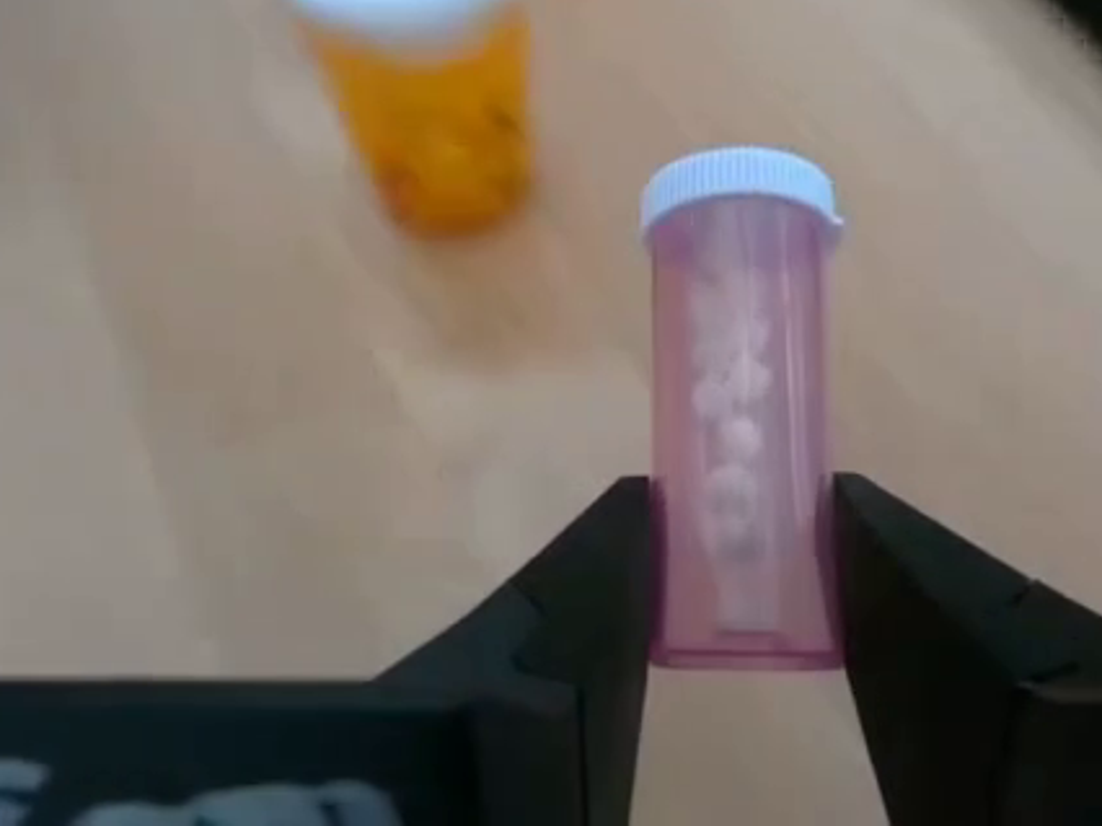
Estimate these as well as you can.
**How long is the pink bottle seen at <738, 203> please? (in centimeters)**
Approx. 6.0 cm

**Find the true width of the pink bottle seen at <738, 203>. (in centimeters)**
Approx. 2.0 cm

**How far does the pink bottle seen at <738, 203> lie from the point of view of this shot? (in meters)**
Approx. 0.101 m

